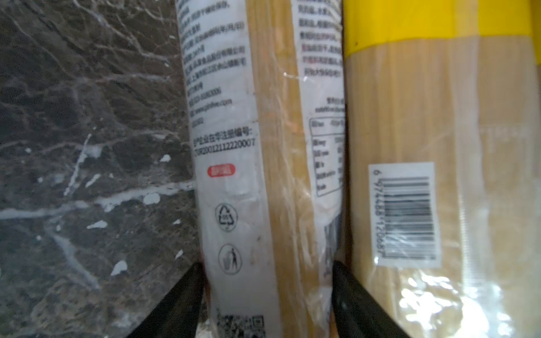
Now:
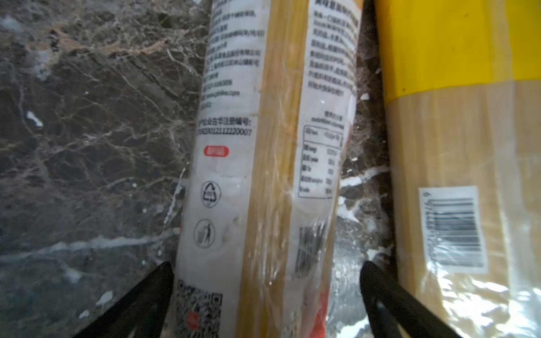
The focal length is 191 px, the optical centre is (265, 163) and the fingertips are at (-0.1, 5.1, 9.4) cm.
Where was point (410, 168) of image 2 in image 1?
[360, 140]
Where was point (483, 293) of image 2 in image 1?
[433, 291]
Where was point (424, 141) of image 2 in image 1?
[378, 106]
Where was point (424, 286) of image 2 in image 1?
[371, 284]
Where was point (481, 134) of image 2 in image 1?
[442, 99]
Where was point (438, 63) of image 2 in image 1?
[395, 10]
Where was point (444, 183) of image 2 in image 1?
[398, 157]
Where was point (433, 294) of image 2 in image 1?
[380, 294]
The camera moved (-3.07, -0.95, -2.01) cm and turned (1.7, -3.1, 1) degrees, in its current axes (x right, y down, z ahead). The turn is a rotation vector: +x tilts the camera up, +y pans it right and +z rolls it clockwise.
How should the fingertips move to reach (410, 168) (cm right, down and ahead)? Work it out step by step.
In image 1: (360, 140)
Lens distortion: small
Corrected for the turn = (360, 140) rotated by (-1.7, 3.1, -1) degrees = (373, 143)
Parallax in x = 373 - 410 = -37 px
Pixels from centre = 373 - 265 = 108 px
Depth = (focal length * move right - pixels from centre * move ahead) / parallax = (191 * (-3.07) - 108 * (-2.01)) / (-37) = (-586.37 - (-217.08)) / (-37) = -369.29 / (-37) = 10.0 cm
Right of the camera = (x - centre x) * depth / focal length = (410 - 265) * 10.0 / 191 = 7.6 cm
Down from the camera = (y - centre y) * depth / focal length = (168 - 163) * 10.0 / 191 = 0.3 cm
From the fingertips = (right, down, depth) - fingertips = (7.6, 0.3, 10.0) - (-0.1, 5.1, 9.4) = (7.7, -4.8, 0.6) cm
Is that point where the fingertips would close? no
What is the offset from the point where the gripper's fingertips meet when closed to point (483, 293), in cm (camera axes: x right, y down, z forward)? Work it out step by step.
In image 1: (433, 291)
Lens distortion: small
Corrected for the turn = (433, 291) rotated by (-1.7, 3.1, -1) degrees = (459, 303)
Parallax in x = 459 - 483 = -24 px
Pixels from centre = 459 - 265 = 194 px
Depth = (focal length * move right - pixels from centre * move ahead) / parallax = (191 * (-3.07) - 194 * (-2.01)) / (-24) = (-586.37 - (-389.94)) / (-24) = -196.43 / (-24) = 8.2 cm
Right of the camera ~ 9.3 cm
Down from the camera ~ 5.2 cm
From the fingertips = (right, down, depth) - fingertips = (9.3, 5.2, 8.2) - (-0.1, 5.1, 9.4) = (9.4, 0.1, -1.2) cm
Is that point where the fingertips would close? no
